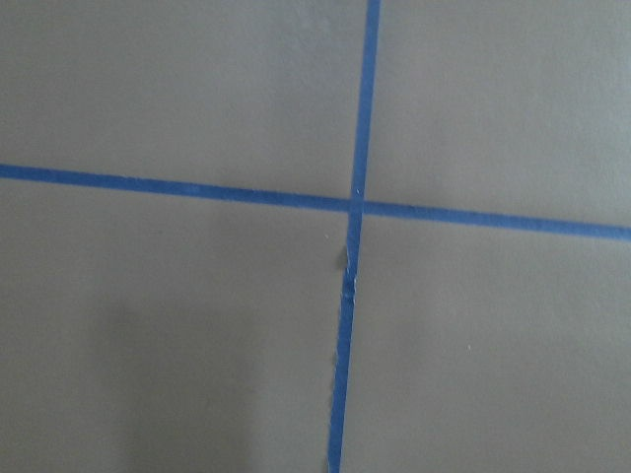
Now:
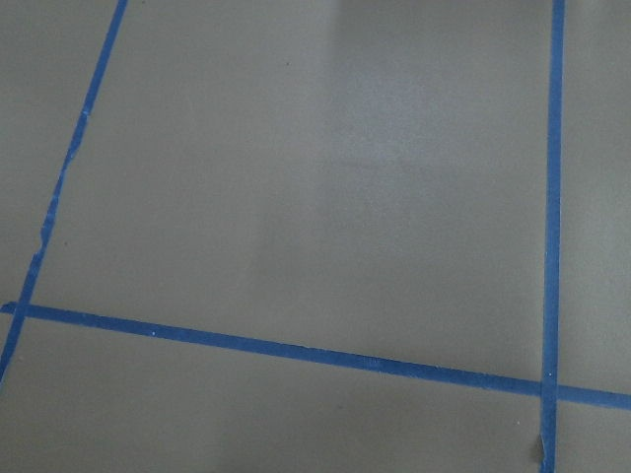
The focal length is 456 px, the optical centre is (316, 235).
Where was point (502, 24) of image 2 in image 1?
out of view
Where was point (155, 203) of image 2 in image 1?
out of view
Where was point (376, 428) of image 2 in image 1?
[194, 248]
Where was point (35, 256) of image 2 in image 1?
out of view
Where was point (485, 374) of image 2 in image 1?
[299, 195]
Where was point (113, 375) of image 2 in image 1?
out of view
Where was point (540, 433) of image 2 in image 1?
[346, 244]
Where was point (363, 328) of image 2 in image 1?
[181, 156]
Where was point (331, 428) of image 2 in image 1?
[151, 250]
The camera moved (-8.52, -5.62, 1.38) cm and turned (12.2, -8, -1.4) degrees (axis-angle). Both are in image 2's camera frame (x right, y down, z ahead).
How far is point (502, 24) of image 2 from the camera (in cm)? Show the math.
Same point in image 1: out of view, so can't triangulate
Depth by eye: about 39.8 cm
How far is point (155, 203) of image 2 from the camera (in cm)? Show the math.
Same point in image 1: out of view, so can't triangulate
Depth by eye: about 38.0 cm
